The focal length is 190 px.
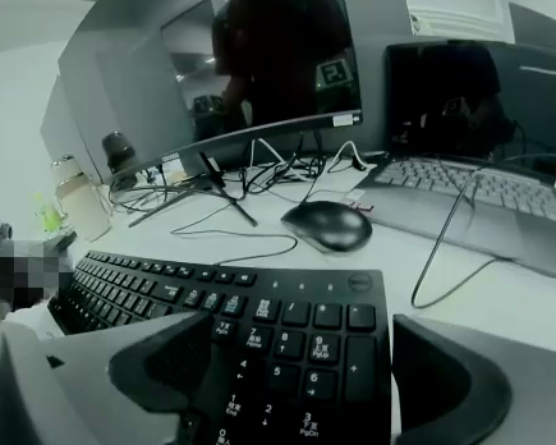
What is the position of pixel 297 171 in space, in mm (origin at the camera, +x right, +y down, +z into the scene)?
(40, -107, 397)

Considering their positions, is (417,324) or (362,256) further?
(362,256)

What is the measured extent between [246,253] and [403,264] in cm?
16.0

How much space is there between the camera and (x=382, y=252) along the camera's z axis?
161 mm

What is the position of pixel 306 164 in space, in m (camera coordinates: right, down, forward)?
(0.062, -0.131, 0.420)

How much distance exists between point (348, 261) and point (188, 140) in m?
0.30

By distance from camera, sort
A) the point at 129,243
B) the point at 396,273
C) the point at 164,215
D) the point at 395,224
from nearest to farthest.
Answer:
the point at 396,273 → the point at 395,224 → the point at 129,243 → the point at 164,215

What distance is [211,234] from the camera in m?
0.27

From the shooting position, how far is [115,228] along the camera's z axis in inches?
15.95

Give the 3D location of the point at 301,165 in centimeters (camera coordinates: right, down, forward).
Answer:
(5.0, -12.7, 41.8)

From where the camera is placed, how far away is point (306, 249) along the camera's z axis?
19.5 centimetres

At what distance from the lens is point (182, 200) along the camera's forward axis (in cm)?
42.1

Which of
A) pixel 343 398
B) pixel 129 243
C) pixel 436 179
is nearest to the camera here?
pixel 343 398

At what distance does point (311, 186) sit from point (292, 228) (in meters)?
0.13

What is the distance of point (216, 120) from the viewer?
0.26 m

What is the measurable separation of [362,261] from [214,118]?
268 millimetres

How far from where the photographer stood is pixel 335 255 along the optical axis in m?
0.18

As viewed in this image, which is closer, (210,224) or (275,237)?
(275,237)

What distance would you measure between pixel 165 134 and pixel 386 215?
0.37 m

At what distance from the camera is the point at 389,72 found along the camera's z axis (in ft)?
0.89

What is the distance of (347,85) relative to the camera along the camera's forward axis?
0.18 m

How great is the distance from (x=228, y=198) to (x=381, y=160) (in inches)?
11.42
